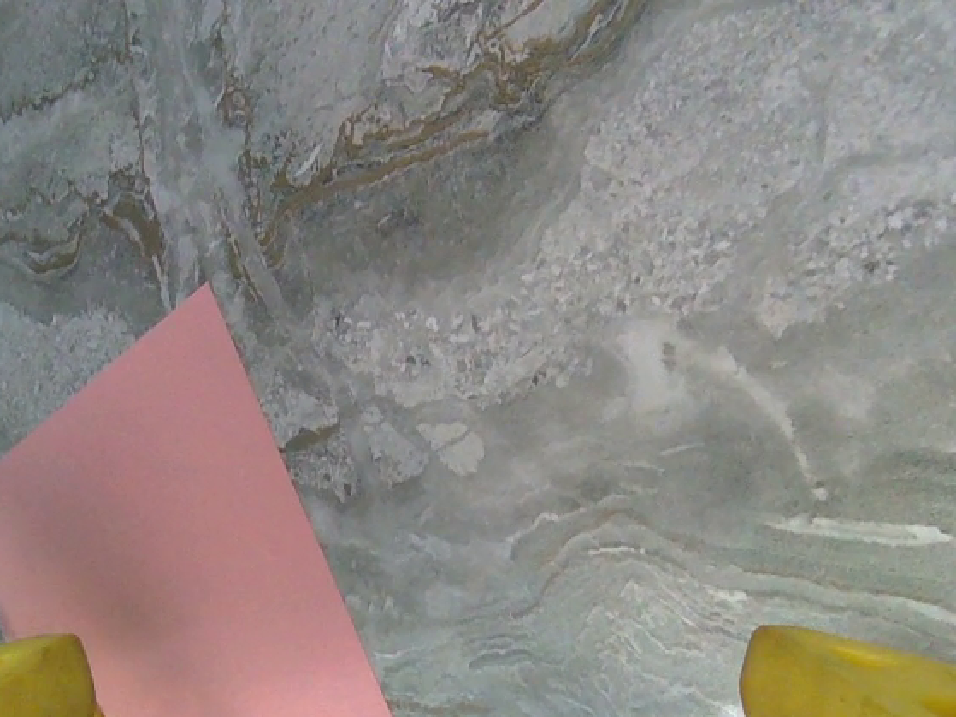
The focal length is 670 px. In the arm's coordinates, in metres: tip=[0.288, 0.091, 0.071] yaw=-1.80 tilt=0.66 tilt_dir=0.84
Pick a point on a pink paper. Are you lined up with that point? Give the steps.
Pink paper: at (141, 529)
Going straight down, the gripper lands at: (568, 545)
Error right in the image ≈ -0.146 m
Error up in the image ≈ -0.020 m, ignoring height (the point only appears above the landing spot because of the viewpoint)
Image right, in the arm's axes = (cos(yaw), sin(yaw)) = (cos(-1.80), sin(-1.80)) = (-0.227, -0.974)
Image up, in the arm's axes = (-sin(yaw), cos(yaw)) = (0.974, -0.227)
Move = error right × image right + error up × image up = -0.146 × (-0.227, -0.974) + (-0.020) × (0.974, -0.227) = (0.014, 0.147) m
New position = tip + move = (0.288, 0.091) + (0.014, 0.147) = (0.302, 0.238) m
Distance to move = √(0.014² + 0.147²) = 0.148 m
Lined up (within 0.02 m)? 0.148 ≥ 0.02, so no
